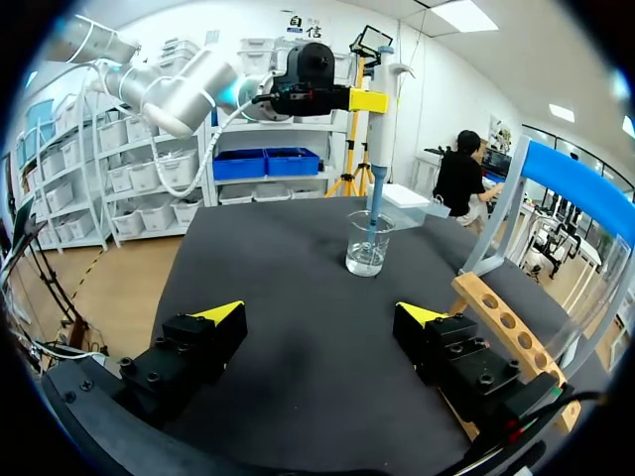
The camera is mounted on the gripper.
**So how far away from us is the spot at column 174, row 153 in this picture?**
1308mm.

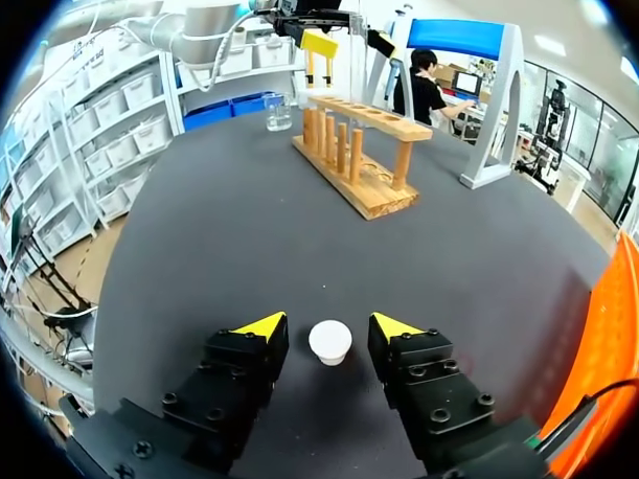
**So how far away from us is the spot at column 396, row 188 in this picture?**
217mm.

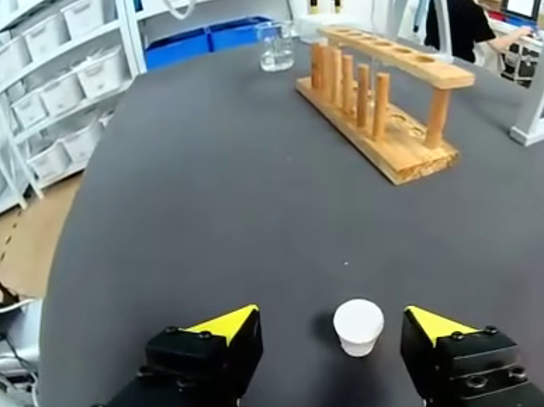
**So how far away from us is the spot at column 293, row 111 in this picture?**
338mm.

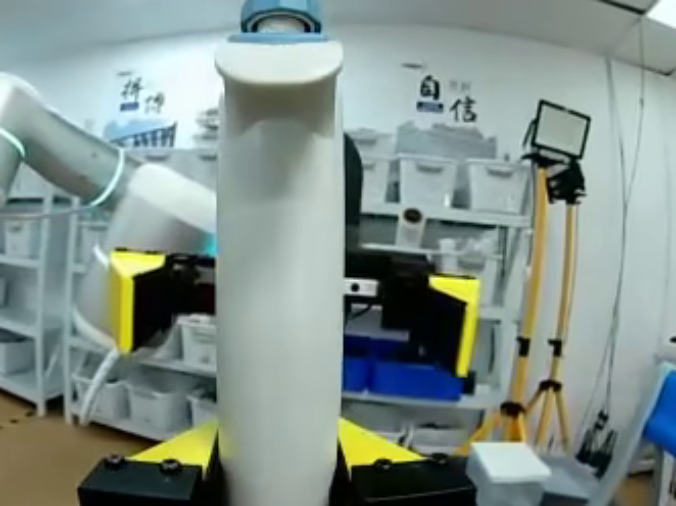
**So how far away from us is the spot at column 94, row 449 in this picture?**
1806mm.

